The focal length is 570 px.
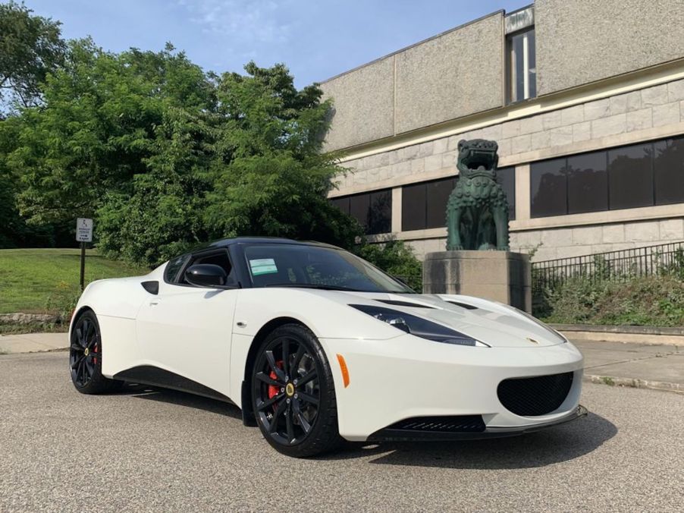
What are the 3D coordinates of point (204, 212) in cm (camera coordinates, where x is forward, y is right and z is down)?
(1706, -409, -132)

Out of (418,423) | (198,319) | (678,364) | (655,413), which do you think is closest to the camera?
(418,423)

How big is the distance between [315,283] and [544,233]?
1708cm

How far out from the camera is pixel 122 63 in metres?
22.7

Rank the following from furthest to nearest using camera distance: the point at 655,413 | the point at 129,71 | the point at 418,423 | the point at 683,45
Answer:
1. the point at 129,71
2. the point at 683,45
3. the point at 655,413
4. the point at 418,423

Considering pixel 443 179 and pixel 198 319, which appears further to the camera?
pixel 443 179

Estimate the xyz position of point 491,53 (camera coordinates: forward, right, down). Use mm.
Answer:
(21234, 5540, -7503)

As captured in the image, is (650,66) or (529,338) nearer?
(529,338)

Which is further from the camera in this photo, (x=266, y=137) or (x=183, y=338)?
(x=266, y=137)

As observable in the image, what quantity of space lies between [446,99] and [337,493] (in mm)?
21676

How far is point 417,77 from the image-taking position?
23.7m

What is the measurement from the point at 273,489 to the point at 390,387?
2.55 ft

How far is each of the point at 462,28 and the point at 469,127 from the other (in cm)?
394

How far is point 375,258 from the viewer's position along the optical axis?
22.3m

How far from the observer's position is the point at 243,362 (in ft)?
12.2

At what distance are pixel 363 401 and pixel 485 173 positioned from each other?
10.5 metres

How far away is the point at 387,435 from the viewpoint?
3.03 meters

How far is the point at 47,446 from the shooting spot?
3.58 metres

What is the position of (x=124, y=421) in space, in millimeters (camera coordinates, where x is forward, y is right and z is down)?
(4258, -1611, 1223)

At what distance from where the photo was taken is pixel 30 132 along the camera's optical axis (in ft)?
66.6

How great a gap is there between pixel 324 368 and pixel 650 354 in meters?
7.82

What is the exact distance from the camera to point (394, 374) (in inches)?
119

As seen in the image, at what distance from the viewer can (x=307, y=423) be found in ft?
10.8
